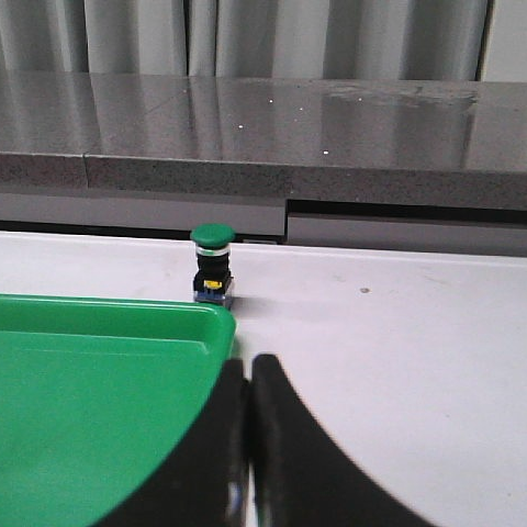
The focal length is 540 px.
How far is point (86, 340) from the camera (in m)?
0.444
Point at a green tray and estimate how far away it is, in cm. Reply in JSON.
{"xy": [43, 405], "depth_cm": 37.5}
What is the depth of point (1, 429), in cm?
35.4
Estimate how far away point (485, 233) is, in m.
0.579
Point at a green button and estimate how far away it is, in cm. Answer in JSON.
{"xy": [209, 235], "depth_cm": 45.5}
